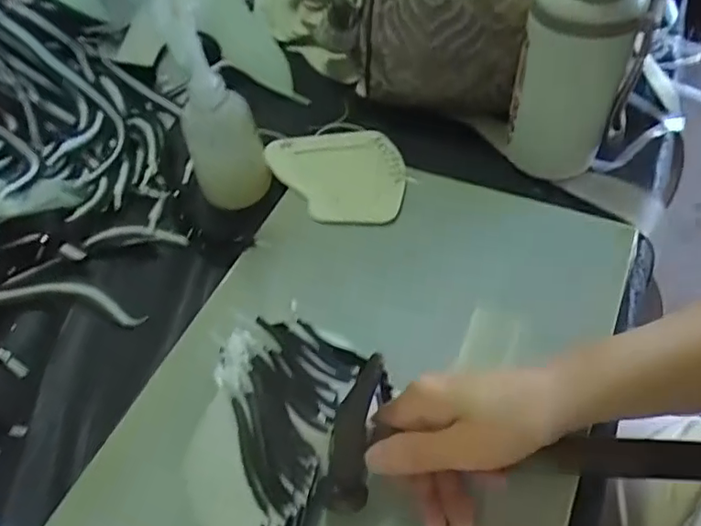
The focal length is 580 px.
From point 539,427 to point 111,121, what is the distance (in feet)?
1.577

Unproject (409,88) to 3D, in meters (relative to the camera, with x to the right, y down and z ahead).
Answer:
(0.061, -0.183, 0.605)

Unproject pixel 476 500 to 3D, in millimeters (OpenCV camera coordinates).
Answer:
(73, 139, 337)

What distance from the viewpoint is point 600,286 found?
512 millimetres

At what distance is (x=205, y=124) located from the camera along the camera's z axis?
48.6 centimetres

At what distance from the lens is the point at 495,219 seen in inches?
19.22

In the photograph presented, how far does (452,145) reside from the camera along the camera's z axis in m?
0.608

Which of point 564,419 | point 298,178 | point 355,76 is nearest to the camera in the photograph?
point 564,419

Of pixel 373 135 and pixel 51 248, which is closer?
pixel 51 248

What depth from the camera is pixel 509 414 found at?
310 millimetres

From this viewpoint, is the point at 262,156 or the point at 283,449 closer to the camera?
the point at 283,449

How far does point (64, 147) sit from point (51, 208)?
73 mm

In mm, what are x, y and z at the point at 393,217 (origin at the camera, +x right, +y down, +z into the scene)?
(37, -39, 492)

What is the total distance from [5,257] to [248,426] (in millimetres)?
286

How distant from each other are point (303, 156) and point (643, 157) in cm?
31.8

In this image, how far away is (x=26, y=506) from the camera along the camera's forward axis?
15.43 inches

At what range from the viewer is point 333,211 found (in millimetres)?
503

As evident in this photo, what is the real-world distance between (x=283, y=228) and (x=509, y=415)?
0.261 m

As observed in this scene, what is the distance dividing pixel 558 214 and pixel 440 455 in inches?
9.92

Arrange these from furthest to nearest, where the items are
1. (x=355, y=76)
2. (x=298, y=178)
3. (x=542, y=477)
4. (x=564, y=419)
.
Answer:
(x=355, y=76) → (x=298, y=178) → (x=542, y=477) → (x=564, y=419)

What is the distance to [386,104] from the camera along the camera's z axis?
62.2 centimetres

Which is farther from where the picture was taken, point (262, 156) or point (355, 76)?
point (355, 76)

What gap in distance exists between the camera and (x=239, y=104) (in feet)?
1.602
